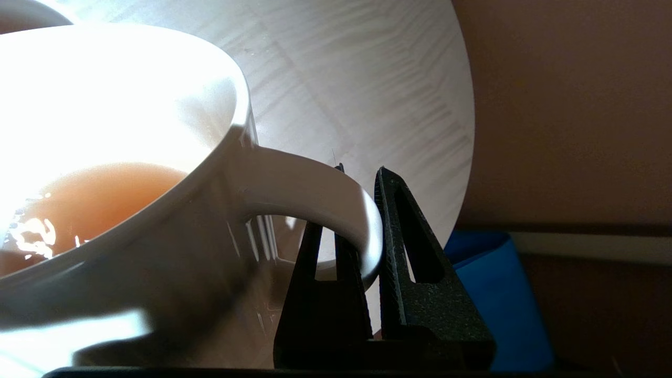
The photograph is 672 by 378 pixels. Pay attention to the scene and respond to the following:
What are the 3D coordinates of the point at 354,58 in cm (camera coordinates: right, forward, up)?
(1.9, 34.6, 13.6)

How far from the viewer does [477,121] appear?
562mm

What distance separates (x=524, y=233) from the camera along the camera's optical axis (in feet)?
2.05

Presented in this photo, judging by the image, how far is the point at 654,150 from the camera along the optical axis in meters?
0.41

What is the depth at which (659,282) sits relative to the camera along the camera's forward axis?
1.583ft

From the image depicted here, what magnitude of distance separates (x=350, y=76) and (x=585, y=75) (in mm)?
301

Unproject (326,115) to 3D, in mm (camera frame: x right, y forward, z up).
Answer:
(-9, 320, 70)

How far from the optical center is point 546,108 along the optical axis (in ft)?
1.54

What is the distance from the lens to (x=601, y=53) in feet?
1.25

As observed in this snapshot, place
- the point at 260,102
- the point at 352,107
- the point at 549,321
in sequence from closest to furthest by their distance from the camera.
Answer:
the point at 260,102
the point at 352,107
the point at 549,321

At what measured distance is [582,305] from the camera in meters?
0.59

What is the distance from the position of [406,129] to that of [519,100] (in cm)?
24.2

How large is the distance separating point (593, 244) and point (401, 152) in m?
0.41

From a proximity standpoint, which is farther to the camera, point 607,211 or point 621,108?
point 607,211

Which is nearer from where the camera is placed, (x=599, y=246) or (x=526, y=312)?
(x=599, y=246)

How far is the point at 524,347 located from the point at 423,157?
50.1 cm

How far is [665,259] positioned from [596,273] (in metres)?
0.10

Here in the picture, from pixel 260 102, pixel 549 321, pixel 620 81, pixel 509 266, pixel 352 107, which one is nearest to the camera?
pixel 260 102

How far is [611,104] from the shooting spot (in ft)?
1.34

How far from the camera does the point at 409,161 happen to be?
35.2cm

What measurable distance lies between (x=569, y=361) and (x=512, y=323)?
22.9cm

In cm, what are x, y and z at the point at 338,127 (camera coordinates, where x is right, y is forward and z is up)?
(0.2, 32.3, 6.0)

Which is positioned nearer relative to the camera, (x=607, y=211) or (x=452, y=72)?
(x=452, y=72)
